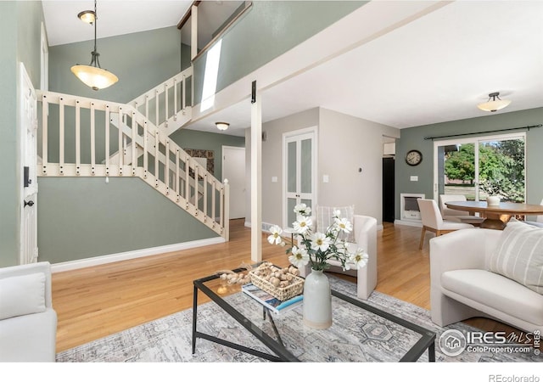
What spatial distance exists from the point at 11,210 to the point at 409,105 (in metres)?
5.30

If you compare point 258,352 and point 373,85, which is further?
point 373,85

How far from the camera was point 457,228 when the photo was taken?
365 centimetres

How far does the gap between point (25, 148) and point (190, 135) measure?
428 cm

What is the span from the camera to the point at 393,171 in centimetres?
661

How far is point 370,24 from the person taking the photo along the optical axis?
2.02 m

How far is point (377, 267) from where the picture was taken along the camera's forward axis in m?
3.17

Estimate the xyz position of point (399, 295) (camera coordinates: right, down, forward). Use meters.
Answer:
(1.25, 1.03, 2.38)

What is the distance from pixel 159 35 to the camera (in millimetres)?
5621

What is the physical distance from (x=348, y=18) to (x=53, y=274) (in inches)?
169

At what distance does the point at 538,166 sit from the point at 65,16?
8.48 m

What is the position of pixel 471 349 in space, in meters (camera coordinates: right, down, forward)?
(1.32, 1.05, 1.61)

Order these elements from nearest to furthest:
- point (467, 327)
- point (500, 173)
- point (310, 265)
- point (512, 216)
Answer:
point (310, 265), point (467, 327), point (512, 216), point (500, 173)

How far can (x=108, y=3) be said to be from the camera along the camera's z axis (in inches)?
154

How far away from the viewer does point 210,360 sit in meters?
1.51

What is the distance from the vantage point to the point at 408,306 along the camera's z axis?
2162mm

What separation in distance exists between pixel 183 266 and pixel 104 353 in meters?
1.68

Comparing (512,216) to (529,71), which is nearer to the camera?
(529,71)

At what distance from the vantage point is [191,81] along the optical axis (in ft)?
16.7

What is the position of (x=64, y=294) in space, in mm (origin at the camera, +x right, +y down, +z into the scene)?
(-2085, 1049, 2451)

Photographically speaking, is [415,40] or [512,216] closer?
[415,40]

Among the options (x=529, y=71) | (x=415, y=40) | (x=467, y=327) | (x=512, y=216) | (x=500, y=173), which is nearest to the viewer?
(x=467, y=327)

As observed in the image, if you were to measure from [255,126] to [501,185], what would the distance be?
5184 mm
